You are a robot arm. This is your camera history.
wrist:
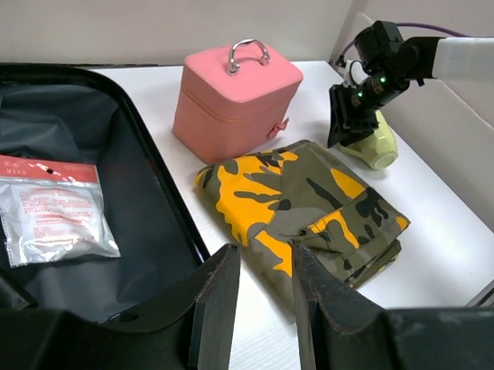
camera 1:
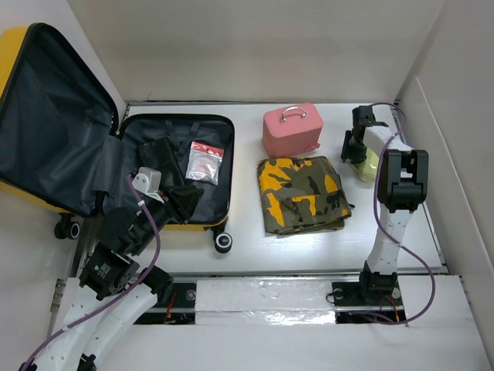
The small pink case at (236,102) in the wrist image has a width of 0.219 m.
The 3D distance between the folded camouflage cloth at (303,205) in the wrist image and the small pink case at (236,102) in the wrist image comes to 0.188 m.
